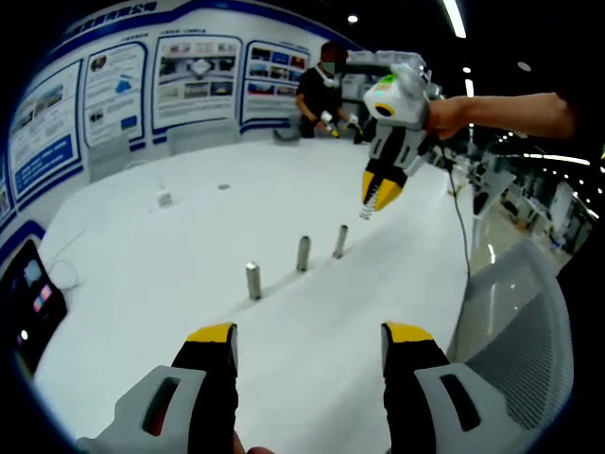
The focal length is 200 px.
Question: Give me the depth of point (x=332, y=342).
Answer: Roughly 20.2 centimeters.

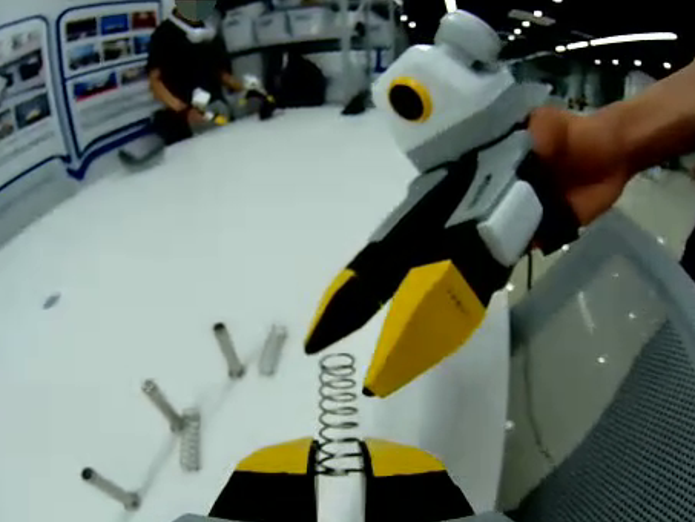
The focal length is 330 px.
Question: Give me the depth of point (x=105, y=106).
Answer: Roughly 161.9 centimeters.

